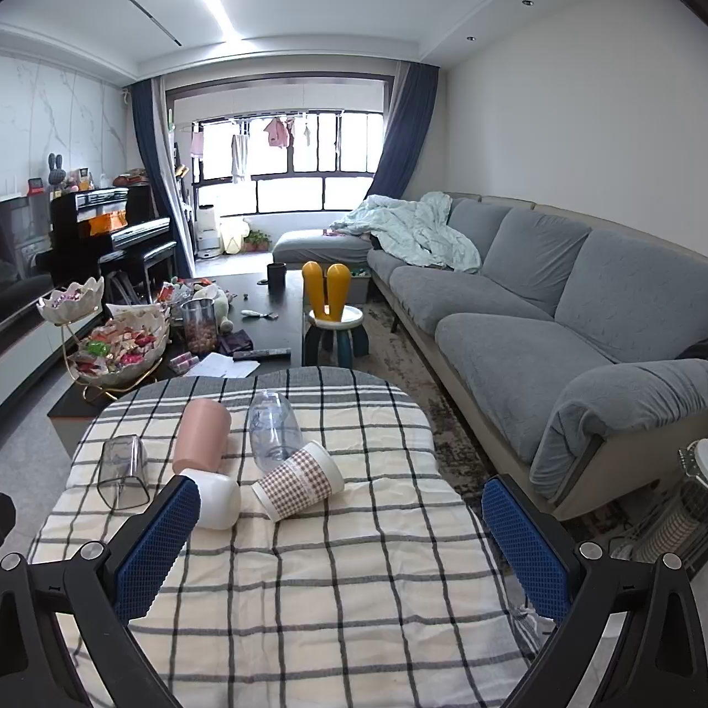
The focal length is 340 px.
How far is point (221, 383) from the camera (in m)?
0.631
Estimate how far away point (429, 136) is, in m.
2.752
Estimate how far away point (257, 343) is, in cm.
98.4
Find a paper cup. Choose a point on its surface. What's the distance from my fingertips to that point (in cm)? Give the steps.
Where the fingertips would meet: pixel (342, 474), depth ≈ 12.9 cm
Paper cup: pixel (303, 480), depth ≈ 36.9 cm
Ahead = object depth - fingertip depth = 36.9 - 12.9 = 24.0 cm
Right of the fingertips ≈ -4.2 cm
Down from the fingertips ≈ 7.5 cm
Distance = √(ahead² + right² + down²) = √(24.0² + (-4.2)² + 7.5²) = 25.5 cm
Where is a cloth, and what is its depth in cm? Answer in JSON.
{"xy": [309, 615], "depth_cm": 27.8}
